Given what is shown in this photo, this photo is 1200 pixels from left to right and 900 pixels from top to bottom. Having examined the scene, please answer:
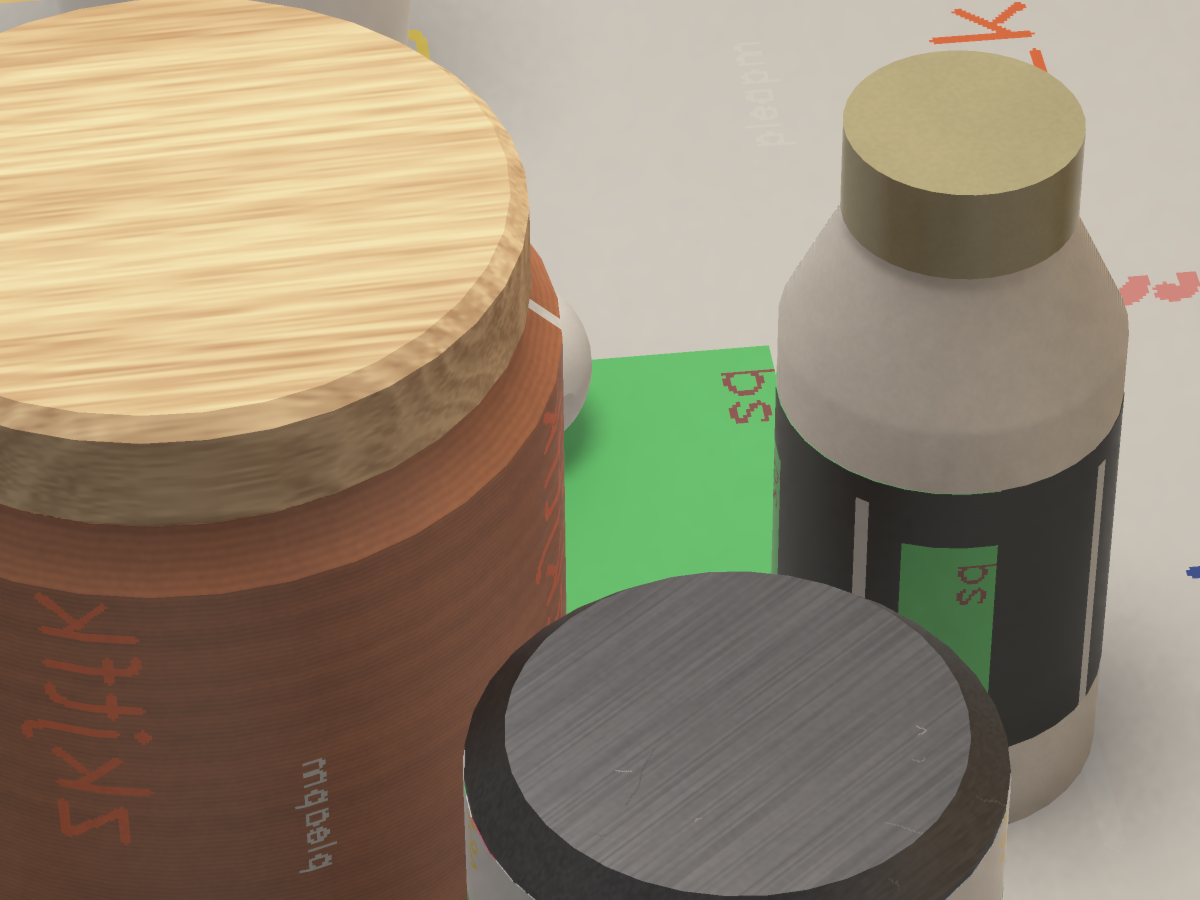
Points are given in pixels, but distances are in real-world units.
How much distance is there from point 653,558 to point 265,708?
183 mm

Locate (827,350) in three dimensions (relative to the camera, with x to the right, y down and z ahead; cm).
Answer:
(2.9, -1.2, 58.5)

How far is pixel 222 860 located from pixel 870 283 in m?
0.124

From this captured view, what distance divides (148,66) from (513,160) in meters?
0.044

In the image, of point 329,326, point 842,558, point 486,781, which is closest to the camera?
point 486,781

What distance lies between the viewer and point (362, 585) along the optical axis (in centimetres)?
48.6

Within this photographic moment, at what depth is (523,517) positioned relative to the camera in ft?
1.653

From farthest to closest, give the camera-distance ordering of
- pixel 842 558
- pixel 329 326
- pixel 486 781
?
1. pixel 842 558
2. pixel 329 326
3. pixel 486 781

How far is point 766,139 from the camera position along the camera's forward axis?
0.744 m

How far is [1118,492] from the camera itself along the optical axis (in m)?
0.679

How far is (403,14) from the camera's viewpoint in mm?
711

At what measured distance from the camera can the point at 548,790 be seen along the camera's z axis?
443 mm

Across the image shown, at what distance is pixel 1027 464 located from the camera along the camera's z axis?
1.920 ft

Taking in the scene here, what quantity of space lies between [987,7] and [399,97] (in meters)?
0.277

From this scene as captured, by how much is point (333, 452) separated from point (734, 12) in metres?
0.307

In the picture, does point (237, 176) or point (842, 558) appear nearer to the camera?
point (237, 176)

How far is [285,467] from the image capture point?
0.476 m

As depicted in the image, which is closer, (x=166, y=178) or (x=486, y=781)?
(x=486, y=781)

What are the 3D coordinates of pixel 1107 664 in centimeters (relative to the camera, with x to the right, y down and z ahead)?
(7.1, 3.0, 65.1)

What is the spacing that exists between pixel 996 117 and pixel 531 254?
8.2 centimetres

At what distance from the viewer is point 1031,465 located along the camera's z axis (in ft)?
1.922

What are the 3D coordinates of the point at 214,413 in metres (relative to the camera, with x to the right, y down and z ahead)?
(-0.039, -0.004, 0.471)

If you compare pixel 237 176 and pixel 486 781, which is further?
pixel 237 176
